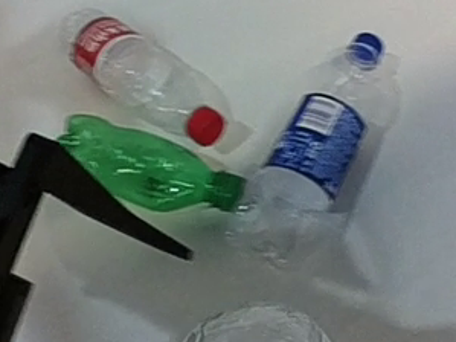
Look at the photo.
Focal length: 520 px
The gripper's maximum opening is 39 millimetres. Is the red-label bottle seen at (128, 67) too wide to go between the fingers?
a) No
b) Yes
b)
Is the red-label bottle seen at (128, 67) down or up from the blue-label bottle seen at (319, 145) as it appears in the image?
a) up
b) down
a)
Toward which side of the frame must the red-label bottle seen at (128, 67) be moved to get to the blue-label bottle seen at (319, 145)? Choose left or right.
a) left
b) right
b)
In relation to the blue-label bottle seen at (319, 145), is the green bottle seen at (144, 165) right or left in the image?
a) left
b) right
a)
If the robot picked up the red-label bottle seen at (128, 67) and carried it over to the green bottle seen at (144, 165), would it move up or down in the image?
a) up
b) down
b)
